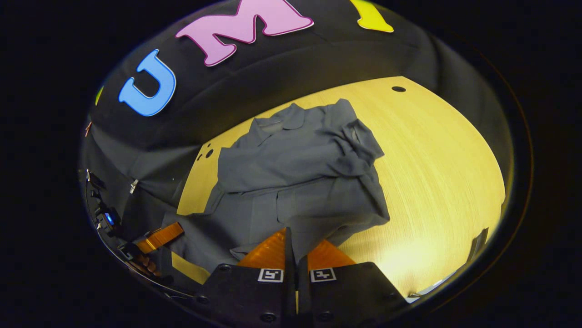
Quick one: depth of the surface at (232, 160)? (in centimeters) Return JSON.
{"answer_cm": 40.0}

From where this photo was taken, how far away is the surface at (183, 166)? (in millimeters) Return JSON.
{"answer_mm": 737}

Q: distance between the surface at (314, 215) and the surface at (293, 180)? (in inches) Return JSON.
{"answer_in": 3.3}

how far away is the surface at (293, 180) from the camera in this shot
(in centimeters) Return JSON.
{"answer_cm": 27.3}

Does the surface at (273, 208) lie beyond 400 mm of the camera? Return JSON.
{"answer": false}

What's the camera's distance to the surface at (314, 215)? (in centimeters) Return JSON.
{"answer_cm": 23.6}

